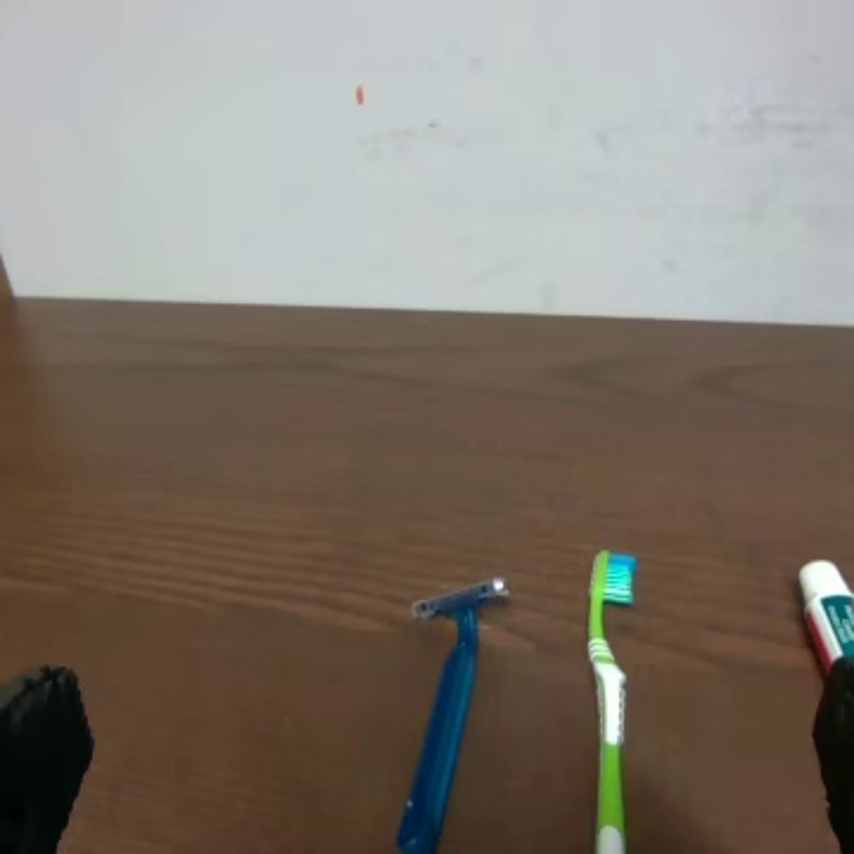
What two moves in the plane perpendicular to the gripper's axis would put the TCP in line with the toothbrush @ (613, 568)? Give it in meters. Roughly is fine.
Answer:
Move the gripper 0.08 m to the right and 0.14 m down.
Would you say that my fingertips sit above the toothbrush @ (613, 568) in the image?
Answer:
No.
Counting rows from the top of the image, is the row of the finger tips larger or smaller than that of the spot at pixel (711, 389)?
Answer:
The row number is larger for the finger tips.
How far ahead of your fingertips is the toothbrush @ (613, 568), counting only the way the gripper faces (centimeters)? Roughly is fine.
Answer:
Something like 21 cm.
